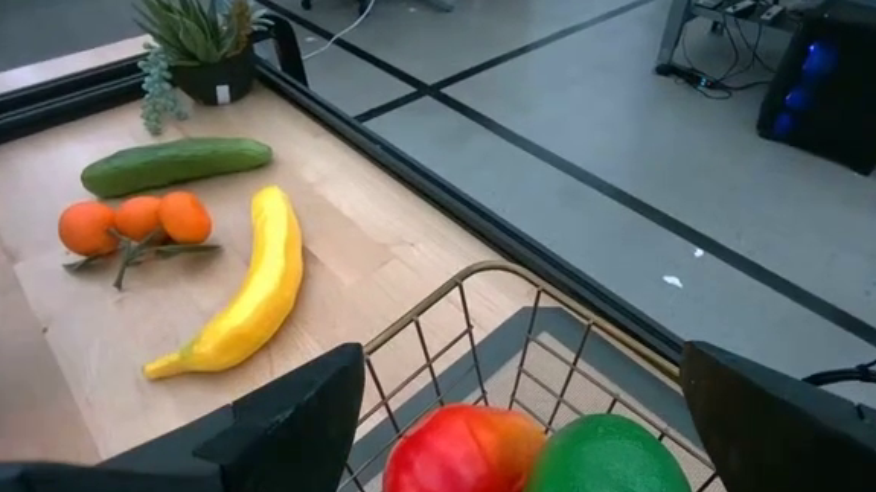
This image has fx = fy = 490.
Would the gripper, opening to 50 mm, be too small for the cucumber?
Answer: no
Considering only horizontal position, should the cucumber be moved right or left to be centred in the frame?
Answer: right
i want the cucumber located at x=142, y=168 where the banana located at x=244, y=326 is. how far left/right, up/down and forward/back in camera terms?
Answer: right 150 mm, down 133 mm, back 118 mm
